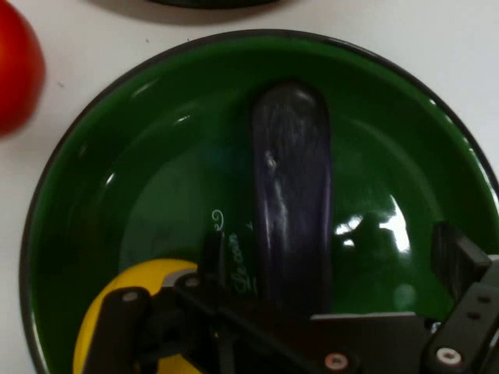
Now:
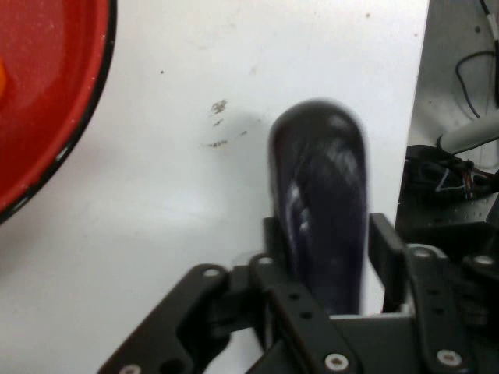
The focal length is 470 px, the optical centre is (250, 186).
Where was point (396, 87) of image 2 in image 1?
out of view
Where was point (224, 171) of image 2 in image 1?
out of view
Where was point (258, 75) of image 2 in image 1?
out of view
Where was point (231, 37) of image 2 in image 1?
out of view
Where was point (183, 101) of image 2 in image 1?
out of view
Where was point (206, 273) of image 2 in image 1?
on the gripper
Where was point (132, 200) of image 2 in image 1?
out of view
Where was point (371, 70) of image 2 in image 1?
out of view
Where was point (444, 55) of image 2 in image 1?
out of view
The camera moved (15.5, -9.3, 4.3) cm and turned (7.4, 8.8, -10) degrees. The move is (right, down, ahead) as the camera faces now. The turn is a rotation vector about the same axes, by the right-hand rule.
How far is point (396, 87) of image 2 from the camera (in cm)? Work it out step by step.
Same point in image 1: out of view, so can't triangulate
Depth by eye: about 25.2 cm
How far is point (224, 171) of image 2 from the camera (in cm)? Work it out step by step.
Same point in image 1: out of view, so can't triangulate
Depth by eye: about 22.9 cm
